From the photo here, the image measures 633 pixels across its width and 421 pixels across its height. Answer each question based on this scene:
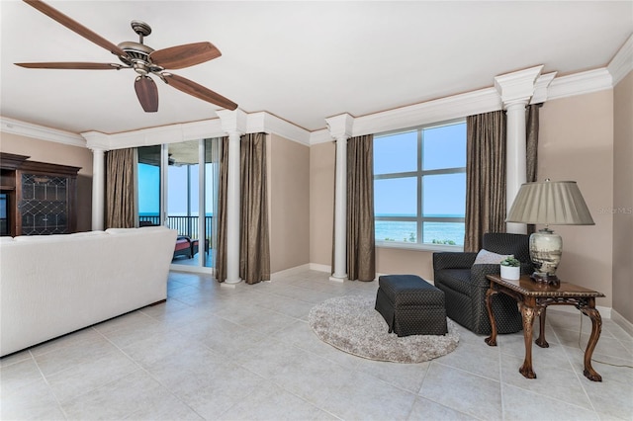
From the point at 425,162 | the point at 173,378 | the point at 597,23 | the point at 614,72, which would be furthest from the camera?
the point at 425,162

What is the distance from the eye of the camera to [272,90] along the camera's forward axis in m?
3.24

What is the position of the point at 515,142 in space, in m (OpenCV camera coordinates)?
(2.21, -0.75, 2.89)

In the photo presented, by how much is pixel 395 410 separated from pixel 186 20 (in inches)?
119

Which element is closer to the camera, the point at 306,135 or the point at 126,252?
the point at 126,252

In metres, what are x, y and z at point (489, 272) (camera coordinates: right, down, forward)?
(1.49, 0.53, 2.24)

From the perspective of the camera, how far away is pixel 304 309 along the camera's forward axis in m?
2.95

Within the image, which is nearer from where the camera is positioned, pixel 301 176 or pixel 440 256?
pixel 440 256

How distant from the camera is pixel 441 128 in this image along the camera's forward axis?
388cm

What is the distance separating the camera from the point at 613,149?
2.68 meters

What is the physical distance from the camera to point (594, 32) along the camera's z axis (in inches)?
85.5

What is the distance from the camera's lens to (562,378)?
172 cm

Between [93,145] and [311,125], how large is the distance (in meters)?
4.23

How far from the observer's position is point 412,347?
6.87ft

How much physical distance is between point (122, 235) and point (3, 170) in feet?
10.8

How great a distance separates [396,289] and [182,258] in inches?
185

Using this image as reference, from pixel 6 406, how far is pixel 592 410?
332 cm

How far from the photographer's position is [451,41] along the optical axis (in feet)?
7.49

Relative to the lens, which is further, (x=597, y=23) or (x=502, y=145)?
(x=502, y=145)

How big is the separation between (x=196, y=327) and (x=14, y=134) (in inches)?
190

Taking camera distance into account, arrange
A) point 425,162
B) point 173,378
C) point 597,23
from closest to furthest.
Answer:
point 173,378 → point 597,23 → point 425,162

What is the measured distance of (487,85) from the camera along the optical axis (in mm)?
3059

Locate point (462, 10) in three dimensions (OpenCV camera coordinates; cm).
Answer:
(108, -149, 193)
